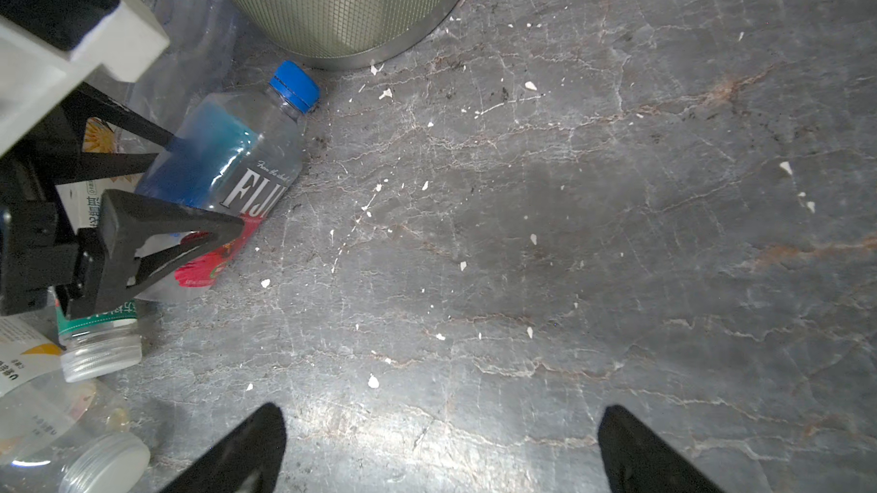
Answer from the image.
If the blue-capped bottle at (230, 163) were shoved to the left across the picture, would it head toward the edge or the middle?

the edge

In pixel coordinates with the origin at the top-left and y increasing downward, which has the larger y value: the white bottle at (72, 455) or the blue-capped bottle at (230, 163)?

the white bottle

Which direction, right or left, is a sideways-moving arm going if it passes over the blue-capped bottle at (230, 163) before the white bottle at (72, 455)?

left

